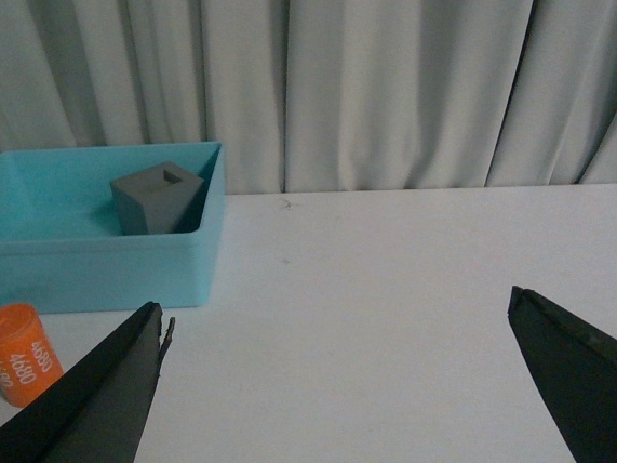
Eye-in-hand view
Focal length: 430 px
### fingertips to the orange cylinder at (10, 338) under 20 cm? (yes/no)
no

